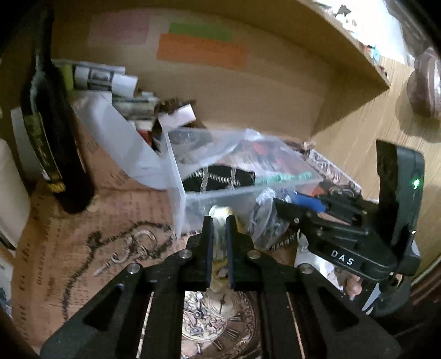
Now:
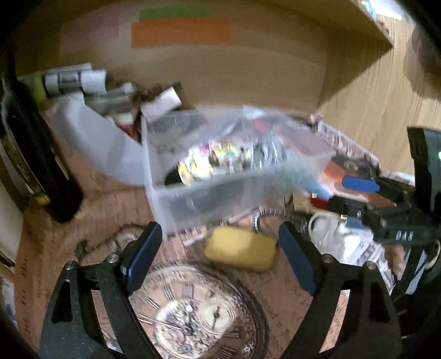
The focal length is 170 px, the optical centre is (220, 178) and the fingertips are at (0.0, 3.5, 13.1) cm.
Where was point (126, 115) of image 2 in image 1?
[146, 122]
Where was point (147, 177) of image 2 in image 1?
[174, 181]
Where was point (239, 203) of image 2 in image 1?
[239, 214]
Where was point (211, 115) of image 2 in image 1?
[217, 134]
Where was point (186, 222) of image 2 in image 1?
[196, 225]
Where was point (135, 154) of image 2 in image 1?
[150, 159]
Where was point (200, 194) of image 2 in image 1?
[210, 202]
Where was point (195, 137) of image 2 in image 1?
[203, 152]
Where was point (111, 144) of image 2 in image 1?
[130, 146]
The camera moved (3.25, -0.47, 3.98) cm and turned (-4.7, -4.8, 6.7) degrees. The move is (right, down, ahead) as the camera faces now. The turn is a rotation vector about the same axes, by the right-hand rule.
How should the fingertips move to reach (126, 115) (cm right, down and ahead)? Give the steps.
Match in image 1: (146, 122)
Lens distortion: too large to triangulate
Depth by eye ≈ 23.0 cm
Right of the camera ≈ -15.3 cm
Down from the camera ≈ -10.3 cm
From the fingertips = (right, down, depth) - fingertips = (-15.3, -10.3, 23.0) - (0.0, 3.5, 13.1) = (-15.3, -13.8, 9.9) cm
Between the fingers? no
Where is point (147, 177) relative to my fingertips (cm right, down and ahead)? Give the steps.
Match in image 1: (174, 181)
Lens distortion: too large to triangulate
Depth by eye ≈ 13.2 cm
Right of the camera ≈ -6.1 cm
Down from the camera ≈ -0.1 cm
From the fingertips = (right, down, depth) - fingertips = (-6.1, -0.1, 13.2) - (0.0, 3.5, 13.1) = (-6.1, -3.6, 0.1) cm
Between the fingers? no
